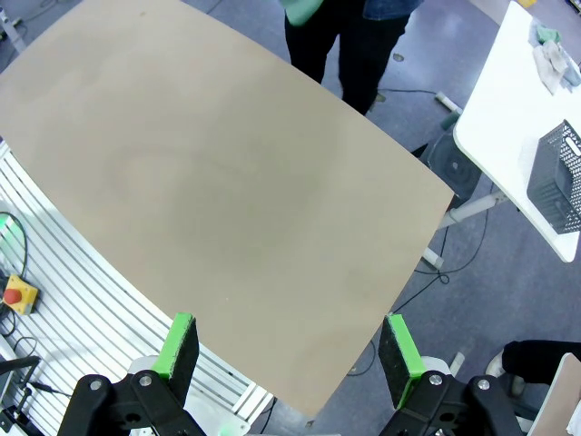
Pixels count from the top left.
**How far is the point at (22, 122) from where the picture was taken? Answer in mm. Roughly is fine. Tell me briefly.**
586 mm from the camera.

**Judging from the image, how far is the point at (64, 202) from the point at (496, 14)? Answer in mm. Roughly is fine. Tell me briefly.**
That's roughly 3570 mm.

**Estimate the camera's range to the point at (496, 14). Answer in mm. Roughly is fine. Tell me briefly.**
Estimated at 2242 mm.

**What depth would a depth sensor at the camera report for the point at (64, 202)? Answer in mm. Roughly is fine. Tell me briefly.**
About 571 mm from the camera.

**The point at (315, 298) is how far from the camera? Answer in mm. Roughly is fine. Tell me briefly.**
The point at (315, 298) sits about 616 mm away.

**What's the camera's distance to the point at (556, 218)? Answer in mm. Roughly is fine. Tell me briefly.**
744 mm from the camera.

